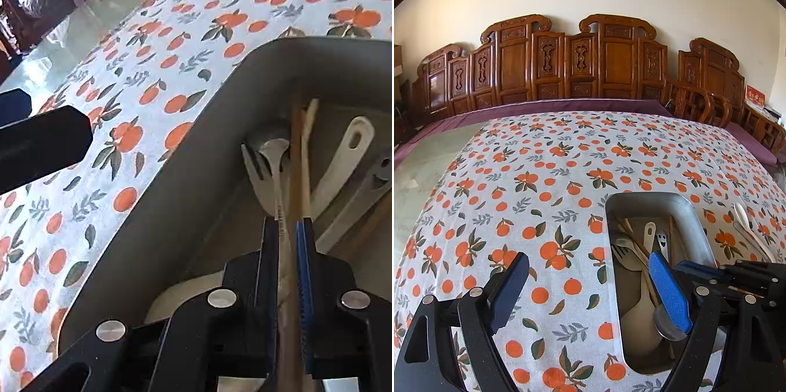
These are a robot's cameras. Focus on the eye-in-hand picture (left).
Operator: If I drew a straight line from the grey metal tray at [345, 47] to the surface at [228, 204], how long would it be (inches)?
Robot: roughly 4 in
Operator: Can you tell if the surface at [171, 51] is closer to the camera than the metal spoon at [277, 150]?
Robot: No
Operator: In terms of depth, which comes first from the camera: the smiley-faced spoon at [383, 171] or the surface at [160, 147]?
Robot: The smiley-faced spoon at [383, 171] sits closer.
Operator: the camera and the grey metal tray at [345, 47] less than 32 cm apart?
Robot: Yes
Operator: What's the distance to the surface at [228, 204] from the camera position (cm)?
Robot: The camera is 20 cm from the surface at [228, 204].
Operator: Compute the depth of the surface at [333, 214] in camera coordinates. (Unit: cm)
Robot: It's 17 cm away.
